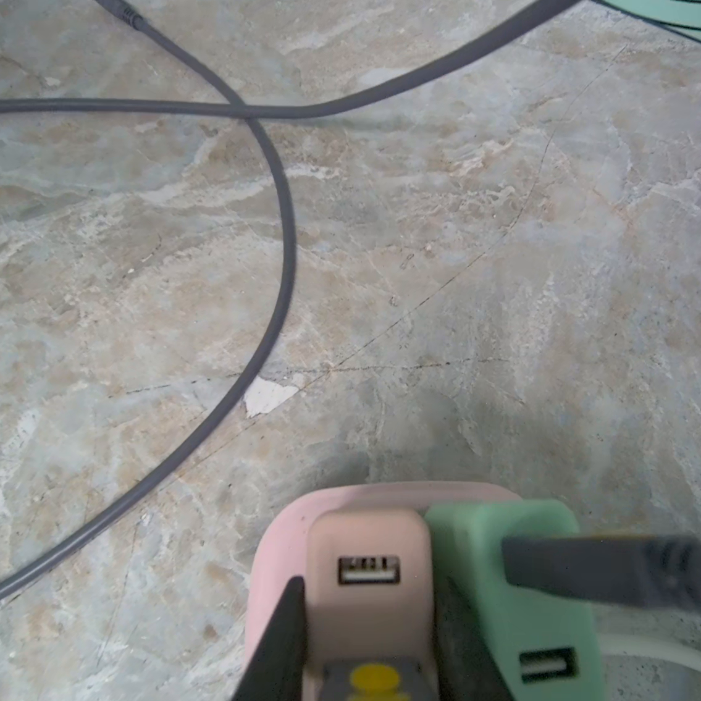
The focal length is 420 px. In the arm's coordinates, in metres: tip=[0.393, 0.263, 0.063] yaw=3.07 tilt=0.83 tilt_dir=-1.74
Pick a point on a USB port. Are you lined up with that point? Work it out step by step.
USB port: pixel (360, 569)
Spot straight below the gripper: (367, 604)
Gap right in the image: about -0.002 m
Gap up in the image: about 0.007 m
Image right, in the arm's axes = (cos(yaw), sin(yaw)) = (cos(3.07), sin(3.07)) = (-0.997, 0.072)
Image up, in the arm's axes = (-sin(yaw), cos(yaw)) = (-0.072, -0.997)
Move = gap right * image right + gap up * image up = -0.002 * (-0.997, 0.072) + 0.007 * (-0.072, -0.997) = (0.001, -0.007) m
New position = tip + move = (0.393, 0.263) + (0.001, -0.007) = (0.394, 0.256) m
Distance to move = sqrt(0.001^2 + (-0.007)^2) = 0.007 m
Lined up (within 0.02 m)? 0.007 < 0.02, so yes
